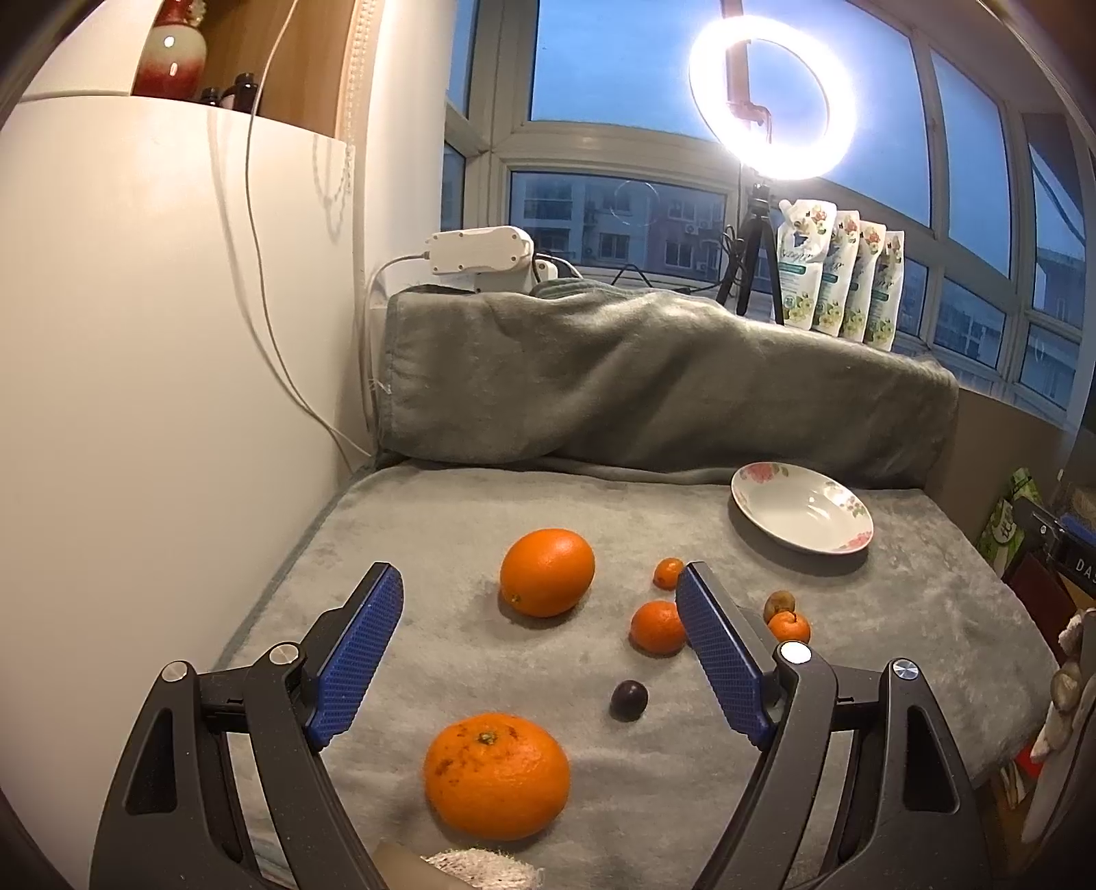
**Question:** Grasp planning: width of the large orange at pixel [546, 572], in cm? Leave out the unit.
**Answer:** 6.8

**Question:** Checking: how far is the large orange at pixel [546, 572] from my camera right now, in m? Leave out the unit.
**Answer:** 0.284

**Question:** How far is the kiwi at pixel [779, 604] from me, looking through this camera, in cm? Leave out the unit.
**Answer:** 27.9

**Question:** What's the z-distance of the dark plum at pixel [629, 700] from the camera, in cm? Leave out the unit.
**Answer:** 21.8

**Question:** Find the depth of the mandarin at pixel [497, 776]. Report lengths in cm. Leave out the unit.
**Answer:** 14.5

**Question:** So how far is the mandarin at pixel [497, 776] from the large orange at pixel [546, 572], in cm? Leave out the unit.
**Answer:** 15.3

